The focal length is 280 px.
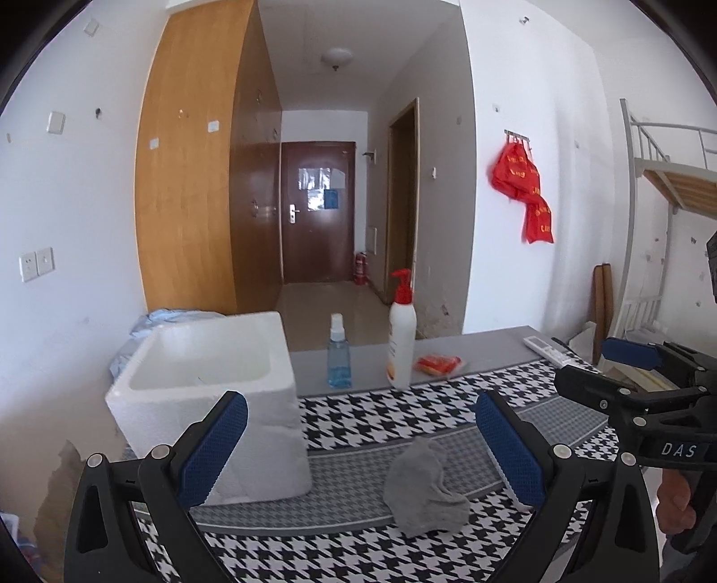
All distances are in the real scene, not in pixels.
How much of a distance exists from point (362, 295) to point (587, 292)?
251.5cm

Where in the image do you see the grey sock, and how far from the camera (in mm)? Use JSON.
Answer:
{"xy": [423, 489], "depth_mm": 243}

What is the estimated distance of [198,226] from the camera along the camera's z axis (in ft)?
3.887

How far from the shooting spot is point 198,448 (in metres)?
0.069

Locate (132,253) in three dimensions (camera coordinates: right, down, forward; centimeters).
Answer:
(-122.1, -31.3, 108.1)

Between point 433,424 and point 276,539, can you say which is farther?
point 433,424

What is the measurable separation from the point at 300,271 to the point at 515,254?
3.011 meters

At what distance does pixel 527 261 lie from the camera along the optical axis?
1491 millimetres

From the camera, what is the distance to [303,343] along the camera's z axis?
2220 millimetres

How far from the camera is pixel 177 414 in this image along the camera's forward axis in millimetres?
175

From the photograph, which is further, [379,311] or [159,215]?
[379,311]

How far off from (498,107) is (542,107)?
1.444 feet

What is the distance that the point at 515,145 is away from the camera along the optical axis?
1166 millimetres

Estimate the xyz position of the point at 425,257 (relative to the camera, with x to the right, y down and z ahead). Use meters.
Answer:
(0.490, -0.411, 2.027)

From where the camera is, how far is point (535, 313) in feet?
5.412

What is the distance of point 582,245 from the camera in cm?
154.6

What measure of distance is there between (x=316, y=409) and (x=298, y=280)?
11.954 ft

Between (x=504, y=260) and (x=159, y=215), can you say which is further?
(x=504, y=260)
